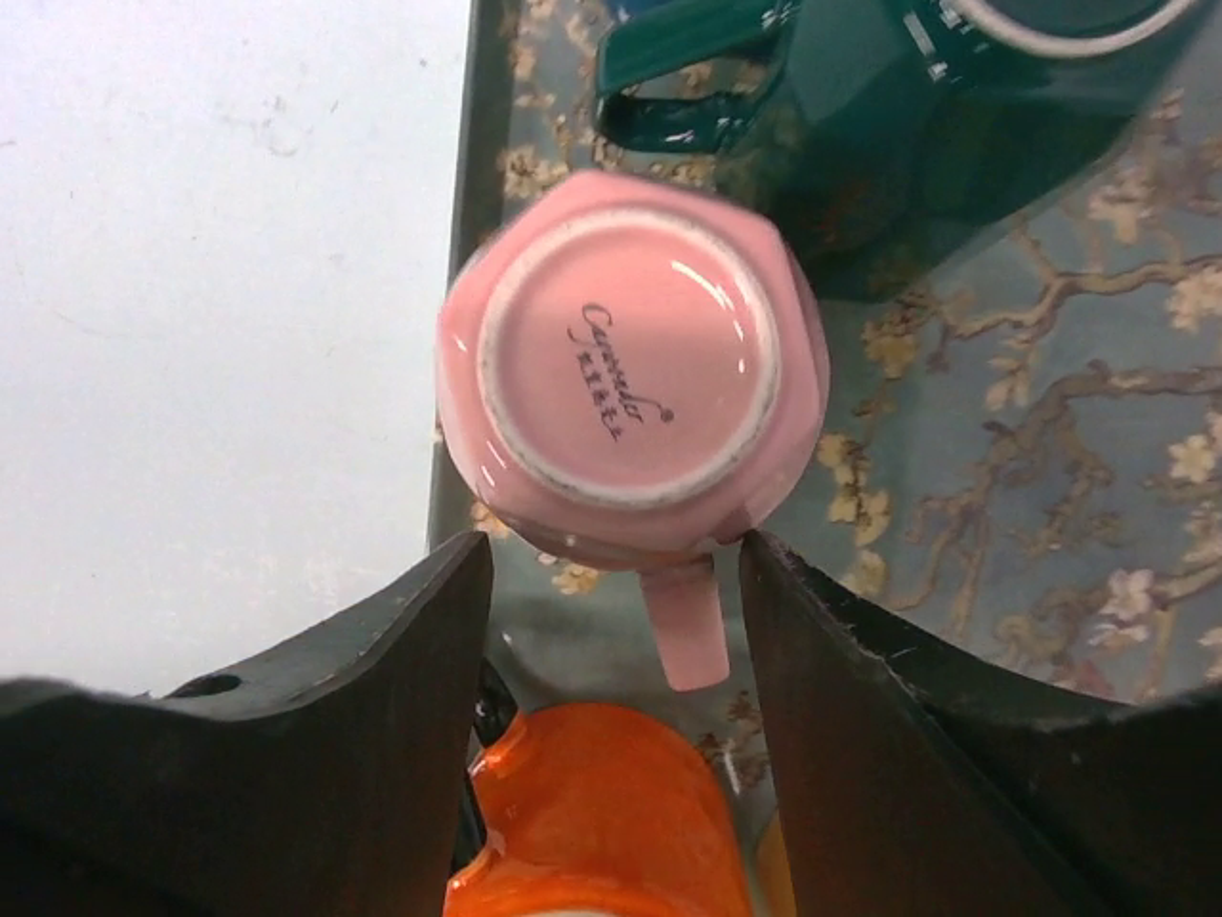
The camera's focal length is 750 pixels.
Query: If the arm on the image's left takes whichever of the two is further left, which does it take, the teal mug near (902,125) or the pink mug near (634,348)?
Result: the pink mug
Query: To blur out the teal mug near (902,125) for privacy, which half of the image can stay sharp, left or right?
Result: left
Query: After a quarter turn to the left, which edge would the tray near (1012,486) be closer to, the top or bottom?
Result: top
